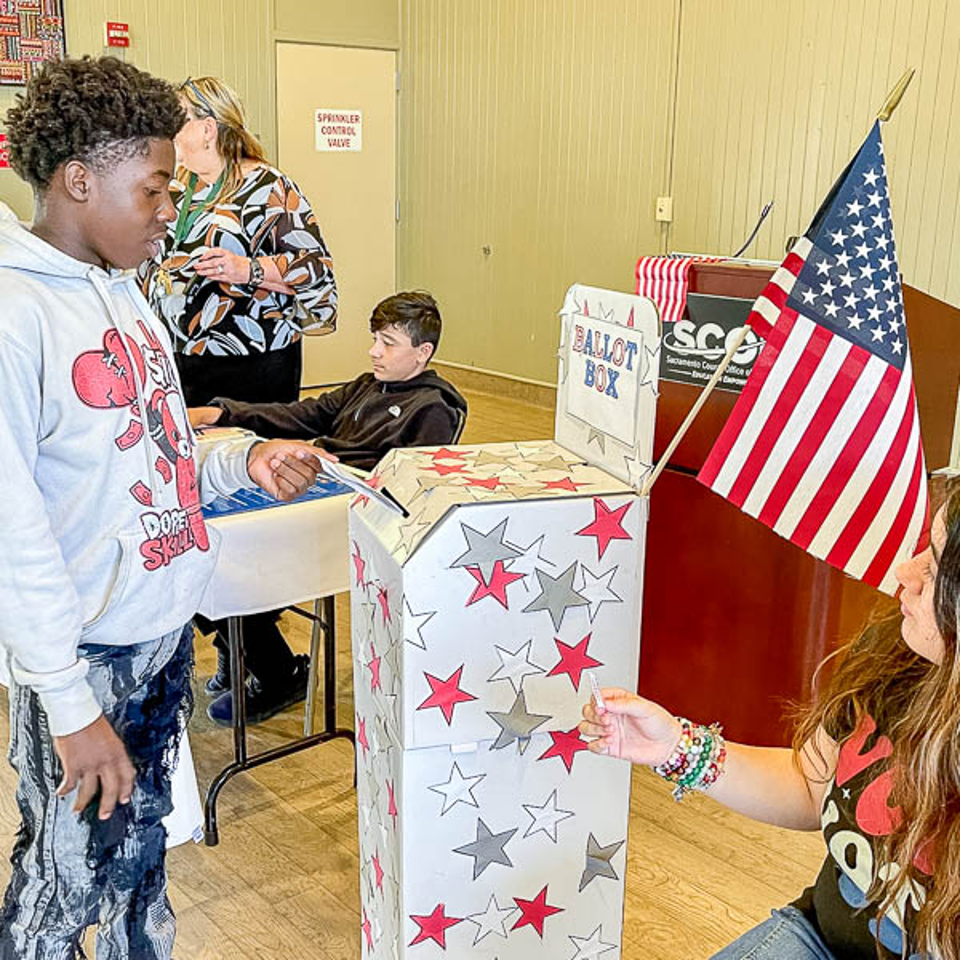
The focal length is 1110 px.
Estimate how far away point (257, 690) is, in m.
3.031
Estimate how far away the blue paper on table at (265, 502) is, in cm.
235.7
